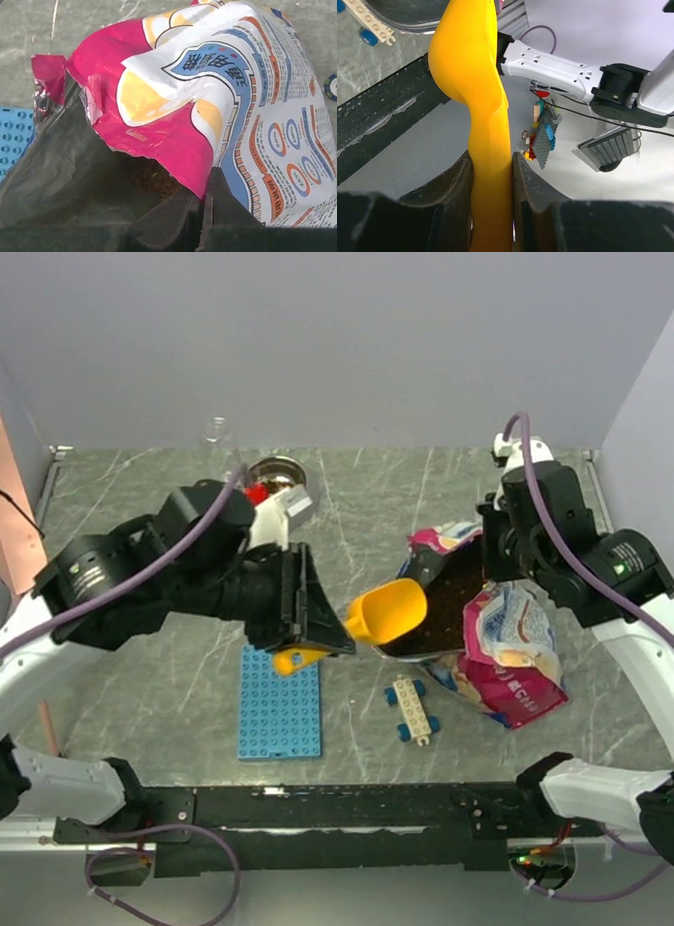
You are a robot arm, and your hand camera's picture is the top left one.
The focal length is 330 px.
### Which lies at the greater depth: the surface at (193,176) or the surface at (66,29)?
The surface at (66,29).

### What distance separates the surface at (7,122) from the camera?
0.466 m.

### Find the distance between the surface at (61,97) and the camera.
0.185 m.

